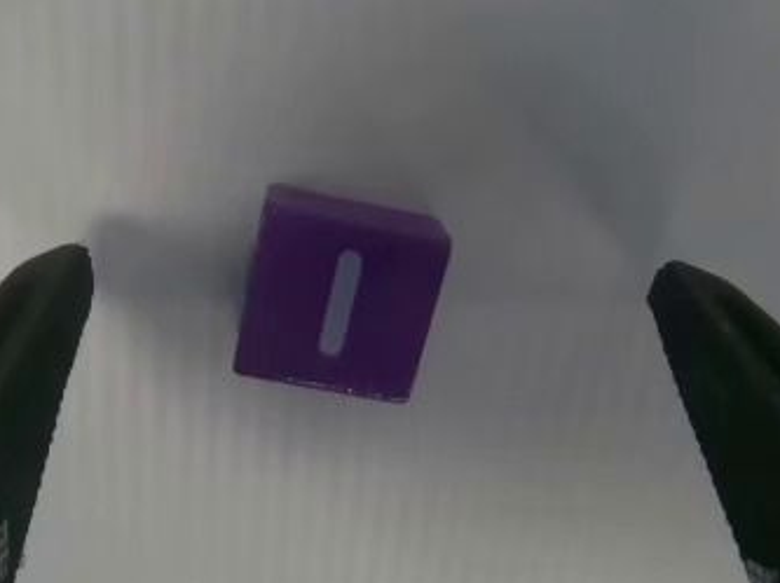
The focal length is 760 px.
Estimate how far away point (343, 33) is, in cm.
11.6
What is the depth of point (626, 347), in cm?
13.4
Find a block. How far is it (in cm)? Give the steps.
Location: (350, 256)
Opposite edges: (322, 387), (362, 201)
Apparent span = sqrt((362 - 322)**2 + (387 - 201)**2) = 190 px
True span ~ 3.0 cm
Depth = focal length * true span / apparent span = 760 * 3.0 / 190 = 12.0 cm
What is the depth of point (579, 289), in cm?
13.1
